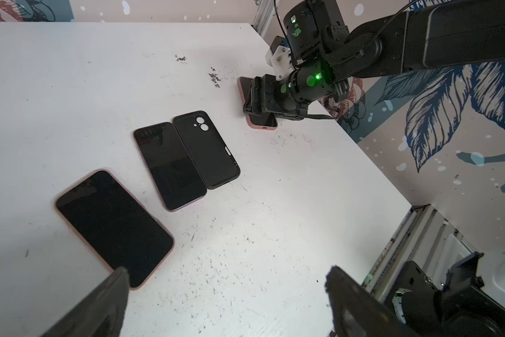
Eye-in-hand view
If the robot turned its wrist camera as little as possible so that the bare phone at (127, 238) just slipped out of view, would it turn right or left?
right
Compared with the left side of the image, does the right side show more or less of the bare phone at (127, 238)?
less
